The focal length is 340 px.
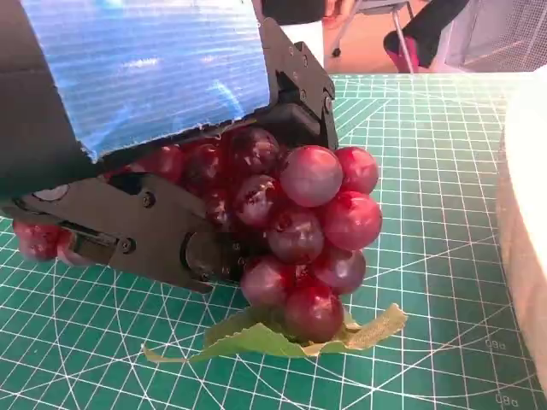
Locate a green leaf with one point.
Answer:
[273, 337]

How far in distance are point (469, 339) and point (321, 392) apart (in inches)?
2.08

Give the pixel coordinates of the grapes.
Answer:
(299,222)

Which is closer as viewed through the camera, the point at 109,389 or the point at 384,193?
the point at 109,389

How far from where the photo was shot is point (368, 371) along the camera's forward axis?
0.109m

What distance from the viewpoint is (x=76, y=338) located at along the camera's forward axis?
5.26 inches

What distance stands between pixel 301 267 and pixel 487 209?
9.9 cm

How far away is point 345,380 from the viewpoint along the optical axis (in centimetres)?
10.9

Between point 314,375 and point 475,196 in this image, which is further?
point 475,196

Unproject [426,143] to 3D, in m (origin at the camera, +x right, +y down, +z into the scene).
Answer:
(0.087, -0.036, 0.187)

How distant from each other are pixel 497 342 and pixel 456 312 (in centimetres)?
1.5

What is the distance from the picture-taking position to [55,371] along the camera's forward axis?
125 mm

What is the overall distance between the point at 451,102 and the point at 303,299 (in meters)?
0.183

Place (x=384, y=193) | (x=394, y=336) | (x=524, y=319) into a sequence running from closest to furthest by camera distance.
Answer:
(x=524, y=319) → (x=394, y=336) → (x=384, y=193)

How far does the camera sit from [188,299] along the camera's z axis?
13.9 centimetres

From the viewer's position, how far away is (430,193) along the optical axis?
16.0 centimetres

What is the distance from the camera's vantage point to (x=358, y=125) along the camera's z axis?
0.691 ft

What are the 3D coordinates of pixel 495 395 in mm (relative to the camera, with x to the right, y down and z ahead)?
(67, 57, 100)

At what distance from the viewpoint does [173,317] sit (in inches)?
5.29
